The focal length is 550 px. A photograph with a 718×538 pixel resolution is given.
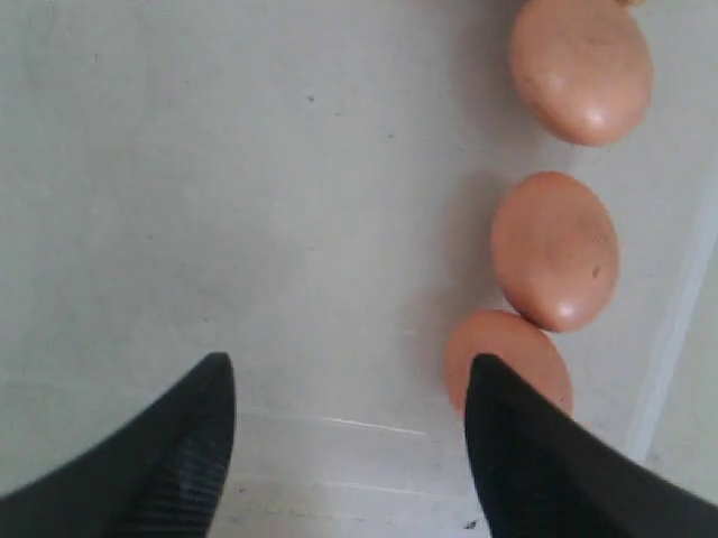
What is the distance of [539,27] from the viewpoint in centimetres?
17.5

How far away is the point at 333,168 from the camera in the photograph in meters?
0.20

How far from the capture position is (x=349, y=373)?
0.21 m

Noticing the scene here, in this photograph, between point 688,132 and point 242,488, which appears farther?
point 688,132

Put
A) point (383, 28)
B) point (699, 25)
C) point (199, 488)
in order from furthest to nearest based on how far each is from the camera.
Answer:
point (699, 25) > point (383, 28) > point (199, 488)

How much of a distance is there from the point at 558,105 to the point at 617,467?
0.13m

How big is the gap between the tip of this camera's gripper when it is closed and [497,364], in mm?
31

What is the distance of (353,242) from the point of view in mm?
207

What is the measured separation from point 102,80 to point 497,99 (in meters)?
0.14

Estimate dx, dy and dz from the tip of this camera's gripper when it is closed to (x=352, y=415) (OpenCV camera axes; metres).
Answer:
(-0.001, 0.033, 0.095)

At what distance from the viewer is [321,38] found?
7.67 inches

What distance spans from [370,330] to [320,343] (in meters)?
0.02

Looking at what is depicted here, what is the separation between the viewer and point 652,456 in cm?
26.5

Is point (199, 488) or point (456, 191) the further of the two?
point (456, 191)

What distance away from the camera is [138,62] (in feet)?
0.59

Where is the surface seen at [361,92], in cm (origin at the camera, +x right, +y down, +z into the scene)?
(0.2, -5.6, 20.1)

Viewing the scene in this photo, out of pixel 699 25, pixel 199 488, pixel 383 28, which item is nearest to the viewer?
pixel 199 488

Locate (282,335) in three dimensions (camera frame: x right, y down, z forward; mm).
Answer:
(-28, 32, 203)

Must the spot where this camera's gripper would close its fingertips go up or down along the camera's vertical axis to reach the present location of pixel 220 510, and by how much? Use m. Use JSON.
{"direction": "down", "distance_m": 0.064}

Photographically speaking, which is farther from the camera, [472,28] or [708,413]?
[708,413]

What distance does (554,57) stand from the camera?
0.17 metres

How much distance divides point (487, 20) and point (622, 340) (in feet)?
0.49

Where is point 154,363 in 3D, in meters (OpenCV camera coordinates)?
(-0.070, 0.040, 0.191)

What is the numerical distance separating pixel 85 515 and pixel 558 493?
59mm

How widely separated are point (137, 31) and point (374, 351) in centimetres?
13.8

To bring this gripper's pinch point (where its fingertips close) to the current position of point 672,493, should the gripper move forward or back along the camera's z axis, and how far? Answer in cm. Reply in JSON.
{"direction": "back", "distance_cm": 5.0}

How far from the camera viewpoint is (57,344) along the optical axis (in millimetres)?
181
